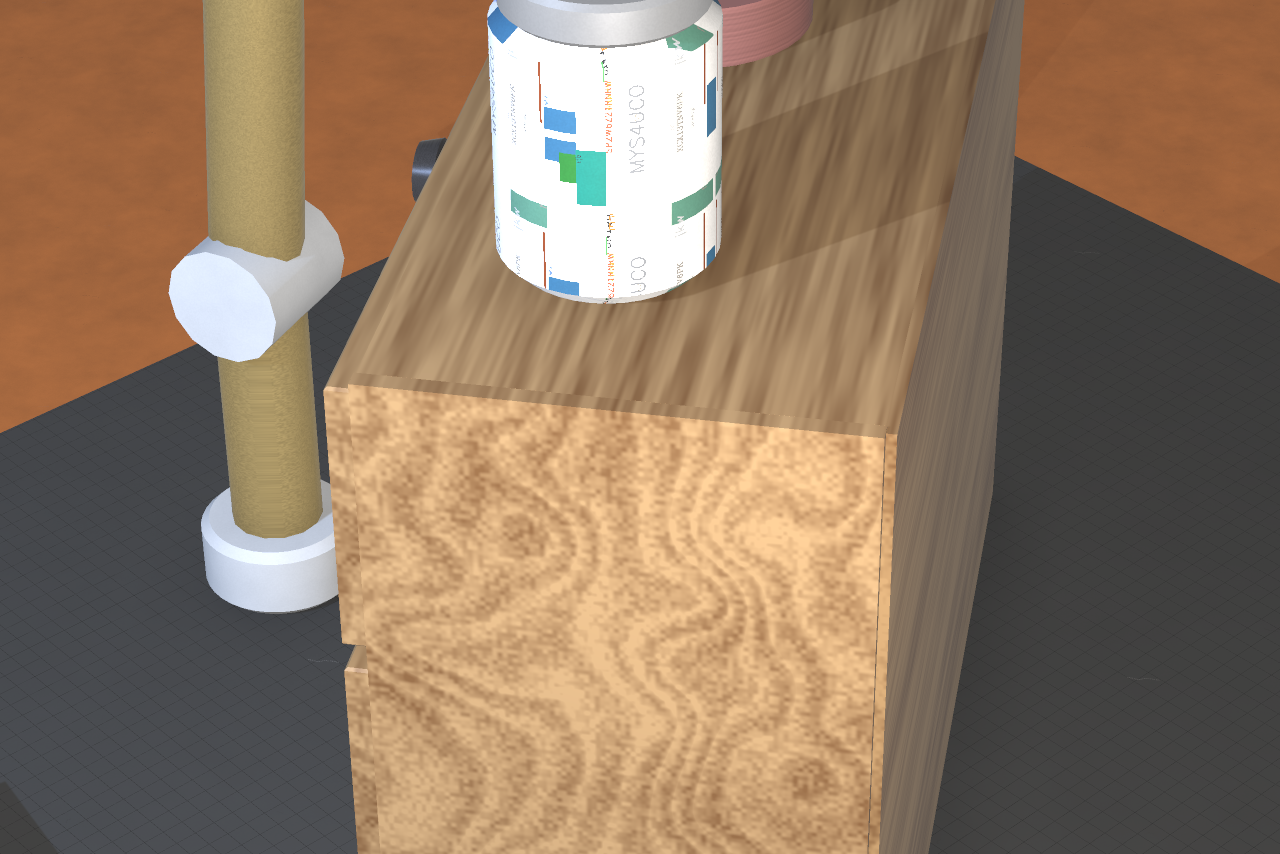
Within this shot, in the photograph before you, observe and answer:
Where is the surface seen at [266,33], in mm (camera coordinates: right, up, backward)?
(-154, 162, -1346)

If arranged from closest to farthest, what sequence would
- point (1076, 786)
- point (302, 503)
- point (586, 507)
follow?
point (586, 507) → point (1076, 786) → point (302, 503)

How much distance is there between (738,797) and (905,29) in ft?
1.02

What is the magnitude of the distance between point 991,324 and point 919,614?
0.28 meters

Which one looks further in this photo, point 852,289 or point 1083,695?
point 1083,695

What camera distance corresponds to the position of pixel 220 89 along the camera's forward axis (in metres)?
1.36

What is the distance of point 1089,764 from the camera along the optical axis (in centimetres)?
141.1

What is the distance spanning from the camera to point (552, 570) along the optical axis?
1.05m

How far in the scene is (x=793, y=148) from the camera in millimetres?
1151

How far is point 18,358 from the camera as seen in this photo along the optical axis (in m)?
2.87

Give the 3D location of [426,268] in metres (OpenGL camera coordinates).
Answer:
(-0.071, 0.053, -1.086)

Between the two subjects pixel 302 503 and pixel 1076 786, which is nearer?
pixel 1076 786

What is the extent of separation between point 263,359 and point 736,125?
34.8cm

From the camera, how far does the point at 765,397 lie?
102.1cm

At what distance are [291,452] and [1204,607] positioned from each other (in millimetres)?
424

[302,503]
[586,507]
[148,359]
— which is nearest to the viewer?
[586,507]

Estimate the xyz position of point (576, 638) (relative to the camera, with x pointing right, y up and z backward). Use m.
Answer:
(-0.021, -0.069, -1.067)

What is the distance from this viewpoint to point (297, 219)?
1.41m

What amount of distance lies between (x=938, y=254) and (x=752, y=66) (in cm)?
14.5

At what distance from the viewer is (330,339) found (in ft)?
5.57

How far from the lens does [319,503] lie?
1.50 meters

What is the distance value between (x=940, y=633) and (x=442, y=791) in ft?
0.87
